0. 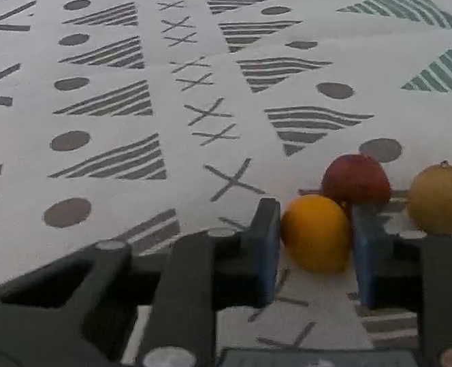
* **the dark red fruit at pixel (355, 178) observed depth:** 16.1cm
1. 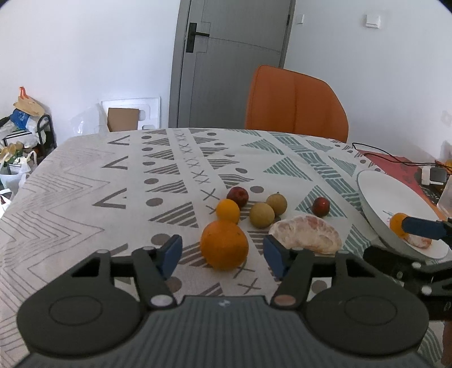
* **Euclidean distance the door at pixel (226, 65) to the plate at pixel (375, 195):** 145.7cm
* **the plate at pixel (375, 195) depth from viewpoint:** 28.6cm
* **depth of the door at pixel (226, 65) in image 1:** 138.1cm
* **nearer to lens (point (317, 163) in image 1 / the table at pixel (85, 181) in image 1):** the table at pixel (85, 181) in image 1
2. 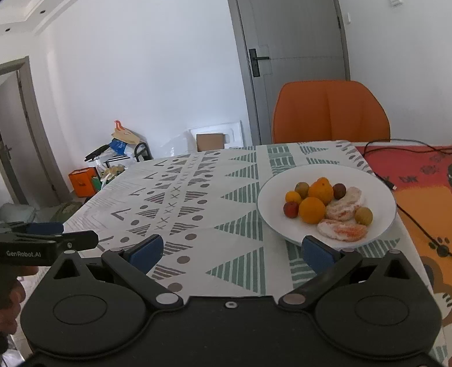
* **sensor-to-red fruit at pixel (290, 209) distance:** 29.9cm
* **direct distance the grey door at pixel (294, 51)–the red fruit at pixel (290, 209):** 157.4cm
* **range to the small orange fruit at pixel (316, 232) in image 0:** 14.1cm
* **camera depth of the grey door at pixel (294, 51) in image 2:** 138.6cm
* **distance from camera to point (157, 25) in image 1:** 106.9cm
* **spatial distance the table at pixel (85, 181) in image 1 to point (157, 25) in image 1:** 142.2cm
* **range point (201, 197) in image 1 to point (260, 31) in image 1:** 162.9cm
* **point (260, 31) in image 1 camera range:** 126.9cm
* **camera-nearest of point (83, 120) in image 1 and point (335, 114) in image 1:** point (335, 114) in image 1
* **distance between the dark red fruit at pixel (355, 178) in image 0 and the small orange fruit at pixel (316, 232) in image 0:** 3.1cm
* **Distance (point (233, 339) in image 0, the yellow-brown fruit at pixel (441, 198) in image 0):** 8.5cm
